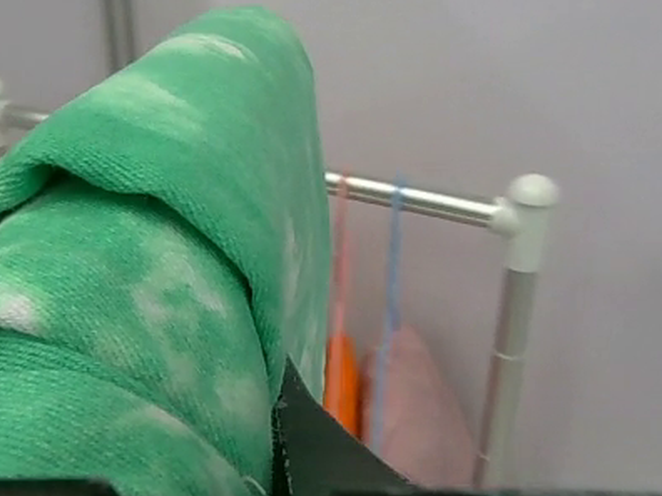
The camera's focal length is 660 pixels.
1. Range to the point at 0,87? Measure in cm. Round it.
56 cm, roughly.
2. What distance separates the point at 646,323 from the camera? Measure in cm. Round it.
That's 62 cm.
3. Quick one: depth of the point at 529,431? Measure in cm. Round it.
The depth is 73 cm.
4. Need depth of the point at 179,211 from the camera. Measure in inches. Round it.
The point at 179,211 sits about 3 in away.
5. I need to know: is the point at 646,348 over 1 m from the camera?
No.
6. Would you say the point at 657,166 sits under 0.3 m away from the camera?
No.
